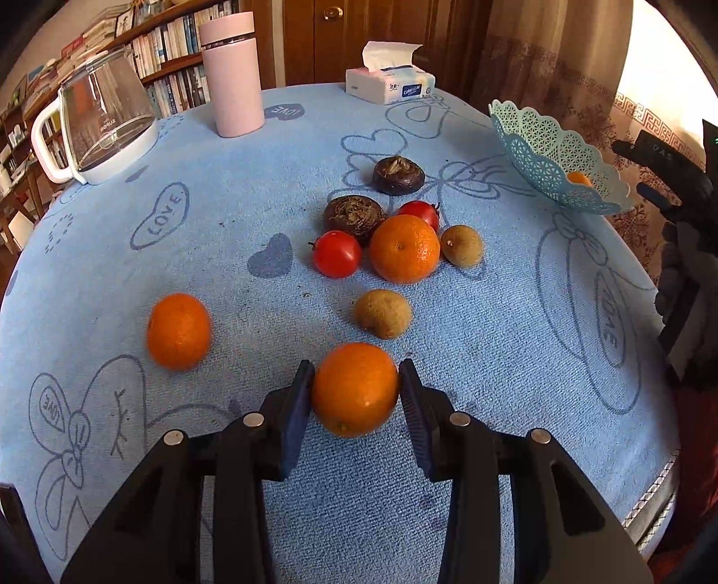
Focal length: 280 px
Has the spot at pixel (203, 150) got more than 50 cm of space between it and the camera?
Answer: No.
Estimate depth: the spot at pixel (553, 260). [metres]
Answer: 0.18 m.
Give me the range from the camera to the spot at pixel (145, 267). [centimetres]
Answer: 16 cm.
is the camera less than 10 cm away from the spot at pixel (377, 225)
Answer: No.
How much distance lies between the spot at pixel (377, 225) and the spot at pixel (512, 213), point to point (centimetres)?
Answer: 14 cm.
